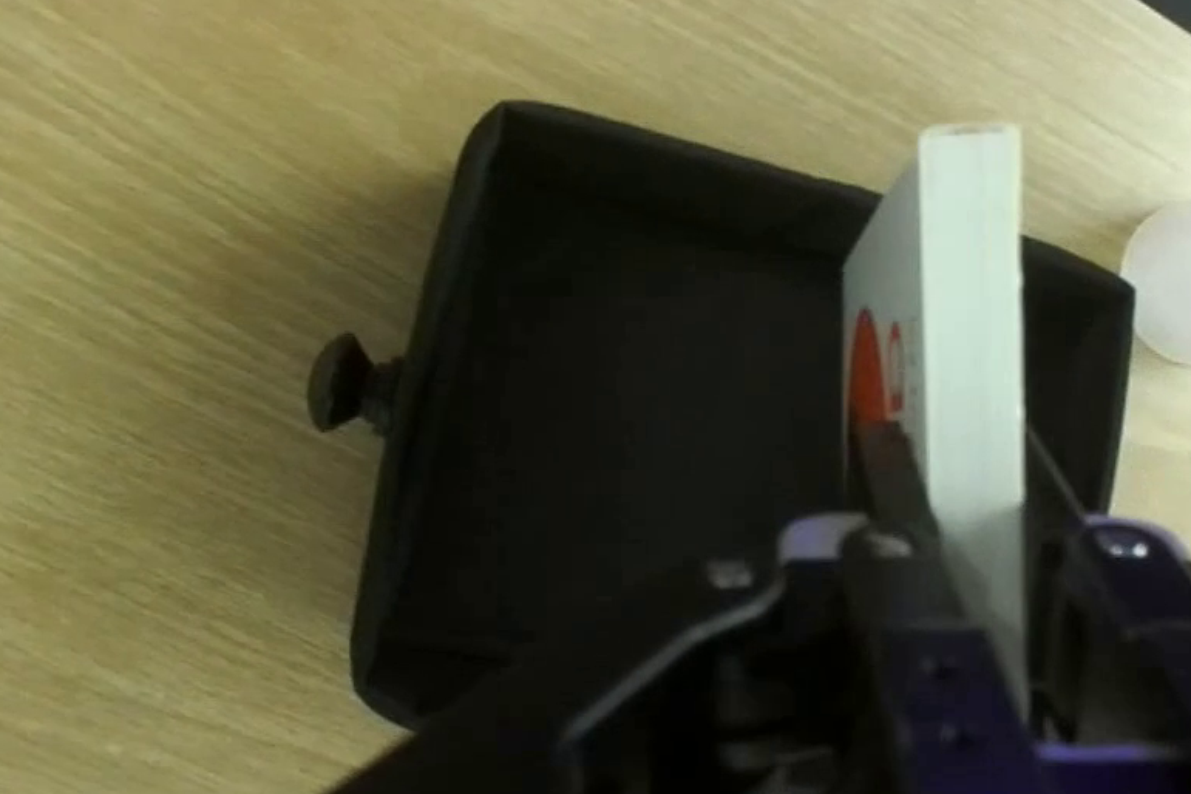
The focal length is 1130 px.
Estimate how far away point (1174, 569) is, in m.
0.124
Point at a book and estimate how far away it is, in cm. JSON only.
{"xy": [933, 360], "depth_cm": 14.5}
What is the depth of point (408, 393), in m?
0.243
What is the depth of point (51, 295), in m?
0.275
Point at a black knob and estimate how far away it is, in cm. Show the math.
Position in the image: (349, 391)
Edges: (346, 421), (359, 342)
Apparent span = √((359 − 346)² + (421 − 342)²) = 80 px
Physical span ≈ 1.9 cm
Distance = focal length × physical span ÷ apparent span = 1130 × 1.9 ÷ 80 = 26.8 cm
